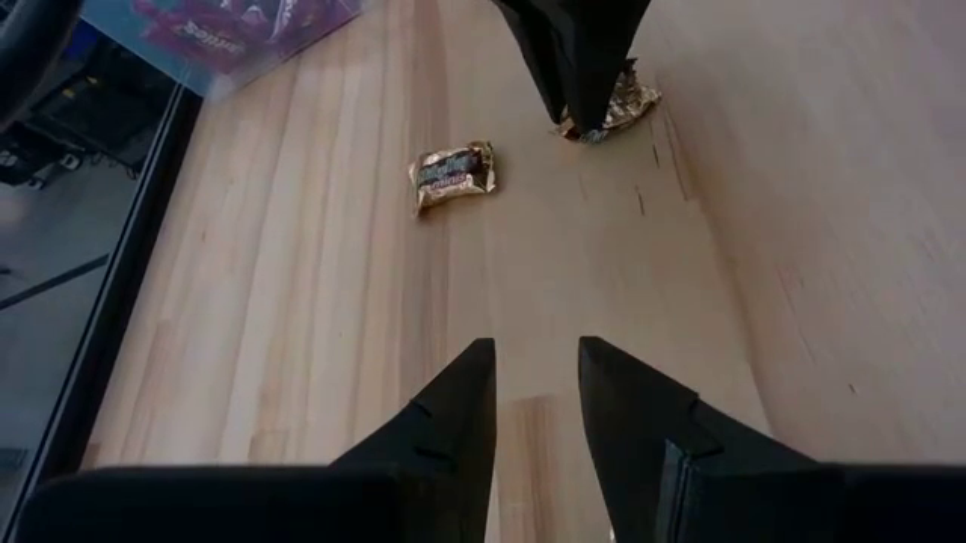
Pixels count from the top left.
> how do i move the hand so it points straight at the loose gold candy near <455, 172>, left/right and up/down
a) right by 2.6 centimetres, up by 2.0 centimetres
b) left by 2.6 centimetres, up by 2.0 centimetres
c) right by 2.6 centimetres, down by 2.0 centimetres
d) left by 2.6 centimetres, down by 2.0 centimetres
b
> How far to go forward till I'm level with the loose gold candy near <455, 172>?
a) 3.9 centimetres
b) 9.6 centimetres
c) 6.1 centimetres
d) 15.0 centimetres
d
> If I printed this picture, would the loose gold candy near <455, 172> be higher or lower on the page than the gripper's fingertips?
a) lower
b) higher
b
